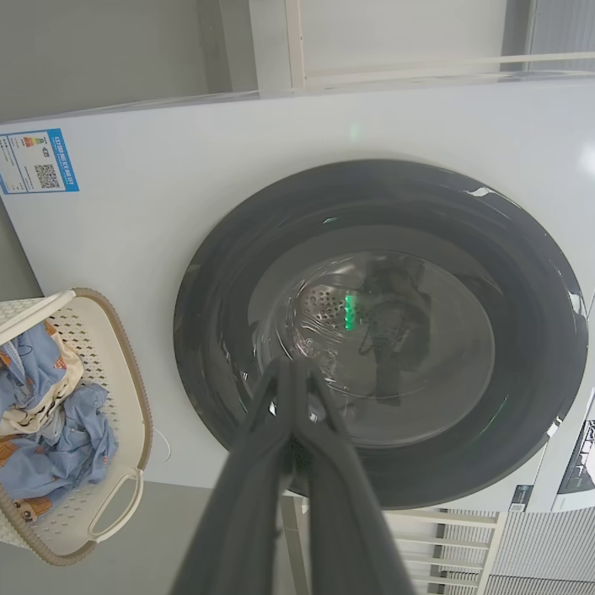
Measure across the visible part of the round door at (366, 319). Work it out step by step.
Actual size ≈ 44.7 cm
Endpoints: (193, 255), (573, 397)
Size in the image = sqrt((573 - 193)^2 + (397 - 255)^2) = 406 px
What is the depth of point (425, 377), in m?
0.547
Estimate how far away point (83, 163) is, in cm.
45.6
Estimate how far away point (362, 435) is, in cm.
57.1
